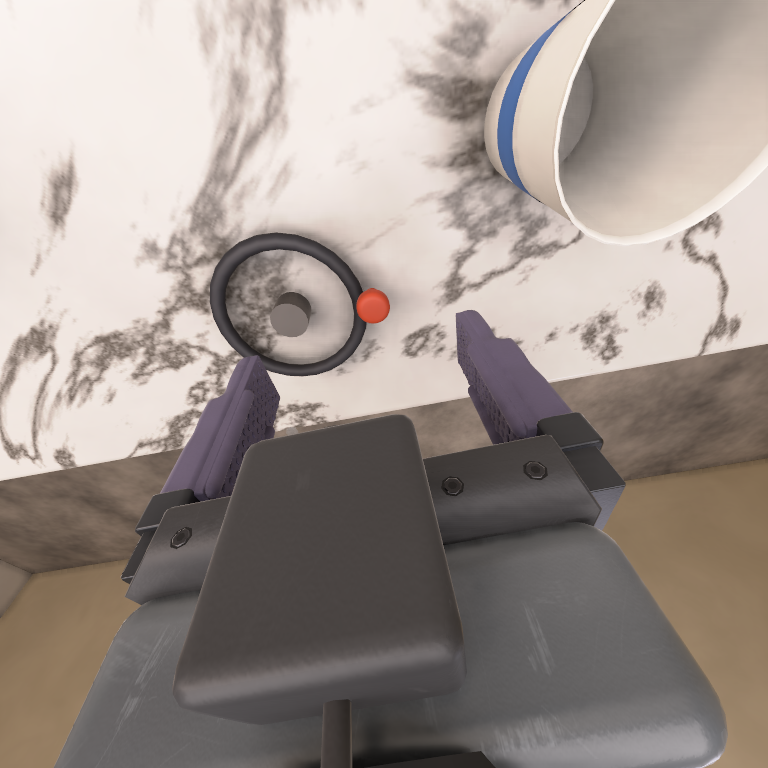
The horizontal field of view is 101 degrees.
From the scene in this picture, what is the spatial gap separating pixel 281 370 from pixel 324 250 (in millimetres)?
101

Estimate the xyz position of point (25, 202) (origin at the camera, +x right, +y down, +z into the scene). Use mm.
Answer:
(-210, -107, 185)

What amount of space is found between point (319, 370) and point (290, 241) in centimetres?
9.8

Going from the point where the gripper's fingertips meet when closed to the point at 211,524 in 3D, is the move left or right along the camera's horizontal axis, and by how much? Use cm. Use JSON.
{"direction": "left", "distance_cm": 2.8}

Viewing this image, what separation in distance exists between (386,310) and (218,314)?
0.12 meters

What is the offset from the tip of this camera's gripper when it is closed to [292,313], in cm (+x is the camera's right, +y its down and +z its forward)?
(-5.2, -3.5, 5.9)

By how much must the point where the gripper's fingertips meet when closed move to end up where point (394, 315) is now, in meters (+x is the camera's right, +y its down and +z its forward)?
(0.019, -0.040, 0.088)

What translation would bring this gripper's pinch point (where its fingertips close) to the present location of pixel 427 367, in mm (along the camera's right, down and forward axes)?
(50, -1, 122)

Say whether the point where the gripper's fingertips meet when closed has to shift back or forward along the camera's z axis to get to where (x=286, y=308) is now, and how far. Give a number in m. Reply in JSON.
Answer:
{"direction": "forward", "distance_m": 0.057}

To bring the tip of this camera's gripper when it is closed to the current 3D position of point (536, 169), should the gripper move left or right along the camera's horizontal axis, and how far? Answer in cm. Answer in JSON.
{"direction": "right", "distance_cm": 6.8}

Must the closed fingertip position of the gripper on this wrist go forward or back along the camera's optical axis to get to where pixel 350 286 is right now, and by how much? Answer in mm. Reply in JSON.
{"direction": "forward", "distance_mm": 55}

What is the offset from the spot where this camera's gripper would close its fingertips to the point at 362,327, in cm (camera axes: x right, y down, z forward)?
(-0.5, -2.9, 7.5)

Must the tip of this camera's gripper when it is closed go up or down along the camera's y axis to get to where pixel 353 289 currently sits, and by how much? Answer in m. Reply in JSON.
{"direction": "up", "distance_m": 0.051}

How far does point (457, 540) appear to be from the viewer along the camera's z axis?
60mm

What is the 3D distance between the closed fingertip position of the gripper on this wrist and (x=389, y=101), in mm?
138

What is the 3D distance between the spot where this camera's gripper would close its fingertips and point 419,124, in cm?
13.5

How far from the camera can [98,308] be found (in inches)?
8.92

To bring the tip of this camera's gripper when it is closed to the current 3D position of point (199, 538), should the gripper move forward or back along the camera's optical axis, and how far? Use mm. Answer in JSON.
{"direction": "back", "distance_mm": 89}

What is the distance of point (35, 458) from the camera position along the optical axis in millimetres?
318

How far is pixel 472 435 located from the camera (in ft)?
4.97
